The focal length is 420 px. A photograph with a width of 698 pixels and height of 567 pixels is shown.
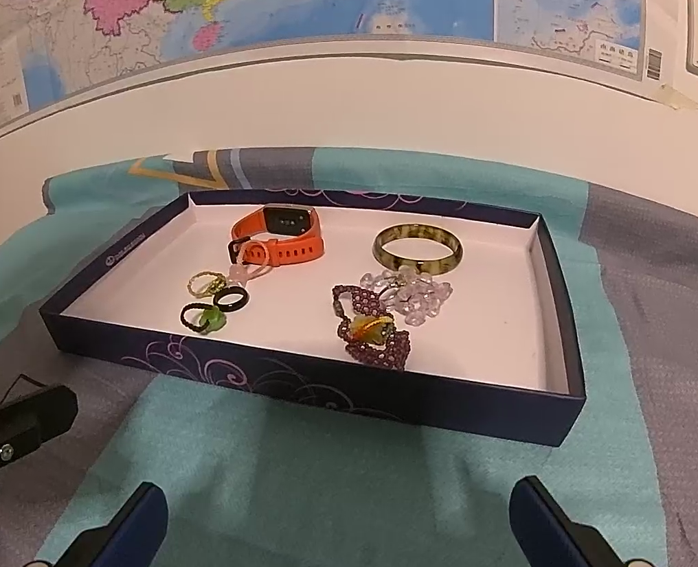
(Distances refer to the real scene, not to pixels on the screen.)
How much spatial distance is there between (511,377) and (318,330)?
10.5 cm

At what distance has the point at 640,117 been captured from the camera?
29.0cm

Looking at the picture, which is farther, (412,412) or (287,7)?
(287,7)

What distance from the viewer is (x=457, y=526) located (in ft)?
0.426

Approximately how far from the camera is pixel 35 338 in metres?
0.238

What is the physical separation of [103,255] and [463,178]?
0.299 m

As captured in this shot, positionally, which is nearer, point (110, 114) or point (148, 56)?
point (148, 56)

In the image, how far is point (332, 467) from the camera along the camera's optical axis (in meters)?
0.155

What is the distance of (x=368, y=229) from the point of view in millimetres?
326

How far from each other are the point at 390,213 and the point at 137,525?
279mm

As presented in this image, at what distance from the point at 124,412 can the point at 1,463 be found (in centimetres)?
10.1

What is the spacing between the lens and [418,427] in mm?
169

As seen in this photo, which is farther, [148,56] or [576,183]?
[148,56]

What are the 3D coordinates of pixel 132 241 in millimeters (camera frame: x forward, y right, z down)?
(295, -165, -38)

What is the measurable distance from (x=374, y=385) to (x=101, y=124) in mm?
515

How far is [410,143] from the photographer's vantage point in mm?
377

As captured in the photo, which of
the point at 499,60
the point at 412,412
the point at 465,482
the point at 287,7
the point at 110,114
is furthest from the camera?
the point at 110,114

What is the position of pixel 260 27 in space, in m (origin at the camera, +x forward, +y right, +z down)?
(0.355, -0.082, -0.259)

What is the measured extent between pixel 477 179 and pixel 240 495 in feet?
1.039

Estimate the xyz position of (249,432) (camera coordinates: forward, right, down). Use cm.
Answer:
(17.1, -4.4, 6.4)

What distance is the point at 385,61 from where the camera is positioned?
1.134 ft

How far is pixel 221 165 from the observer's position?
423mm

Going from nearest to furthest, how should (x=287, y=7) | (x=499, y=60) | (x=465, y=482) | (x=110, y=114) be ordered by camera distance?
(x=465, y=482) → (x=499, y=60) → (x=287, y=7) → (x=110, y=114)
